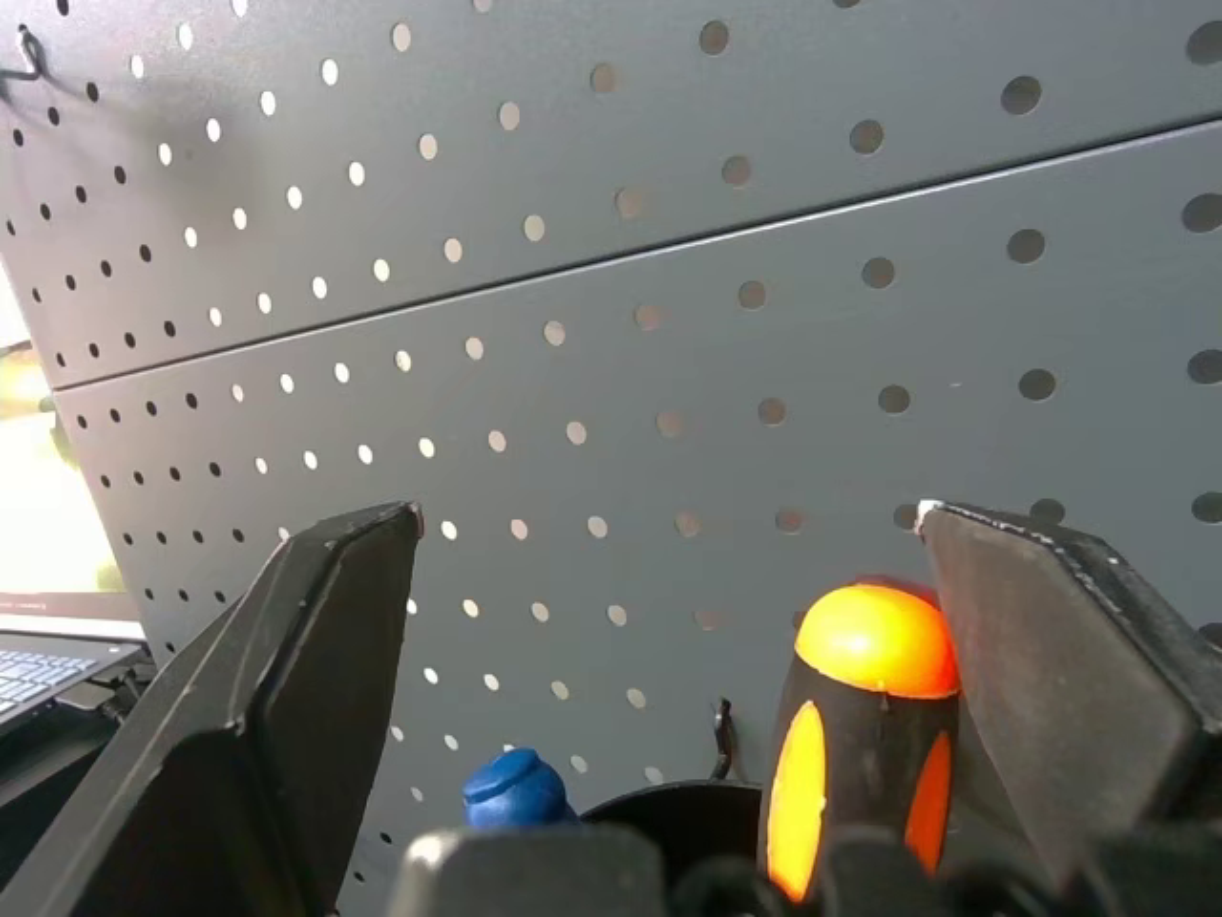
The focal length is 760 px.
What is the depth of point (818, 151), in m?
0.137
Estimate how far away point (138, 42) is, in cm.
21.5
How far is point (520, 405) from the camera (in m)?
0.187
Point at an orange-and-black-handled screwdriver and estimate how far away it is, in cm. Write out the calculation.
Position in the image: (867, 721)
Opposite edges: (776, 735), (951, 753)
Size in the image = sqrt((951 - 776)^2 + (753 - 735)^2) = 176 px
Real size ≈ 3.0 cm
Depth = focal length * real size / size in the image = 760 * 3.0 / 176 = 13.0 cm
